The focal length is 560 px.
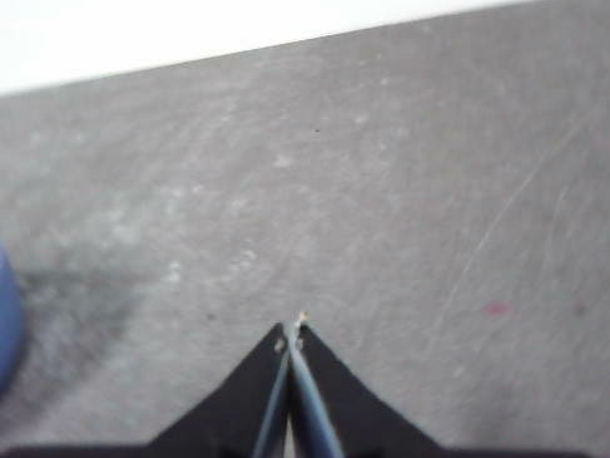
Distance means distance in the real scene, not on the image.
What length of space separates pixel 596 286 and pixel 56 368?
11.75 inches

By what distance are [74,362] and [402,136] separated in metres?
0.297

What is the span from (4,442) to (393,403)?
20.3cm

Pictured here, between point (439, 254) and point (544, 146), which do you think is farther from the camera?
point (544, 146)

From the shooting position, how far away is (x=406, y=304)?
0.306m

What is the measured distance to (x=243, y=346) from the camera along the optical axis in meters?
0.309

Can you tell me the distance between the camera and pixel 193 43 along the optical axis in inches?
31.21

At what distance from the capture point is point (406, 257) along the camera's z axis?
33.7 centimetres

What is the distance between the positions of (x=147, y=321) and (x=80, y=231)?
6.02 inches

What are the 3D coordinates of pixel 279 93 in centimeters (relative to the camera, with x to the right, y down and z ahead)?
(-2.7, -14.8, 61.5)

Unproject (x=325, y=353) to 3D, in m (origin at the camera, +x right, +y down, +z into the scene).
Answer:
(0.004, 0.024, 0.111)

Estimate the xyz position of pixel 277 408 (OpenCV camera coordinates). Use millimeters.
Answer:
(-5, 33, 103)

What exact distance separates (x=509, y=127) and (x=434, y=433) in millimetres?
273

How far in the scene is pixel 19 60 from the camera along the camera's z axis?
2.796ft

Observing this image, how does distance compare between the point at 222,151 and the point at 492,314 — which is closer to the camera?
the point at 492,314

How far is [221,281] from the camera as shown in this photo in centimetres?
36.1

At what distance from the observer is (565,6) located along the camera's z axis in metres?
0.625

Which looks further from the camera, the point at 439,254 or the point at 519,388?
the point at 439,254

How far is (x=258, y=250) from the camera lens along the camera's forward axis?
0.379 m

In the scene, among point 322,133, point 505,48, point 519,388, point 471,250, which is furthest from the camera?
point 505,48

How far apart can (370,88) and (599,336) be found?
365mm

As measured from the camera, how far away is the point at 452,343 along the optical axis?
0.910 feet

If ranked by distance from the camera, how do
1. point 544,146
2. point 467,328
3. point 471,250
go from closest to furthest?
point 467,328
point 471,250
point 544,146
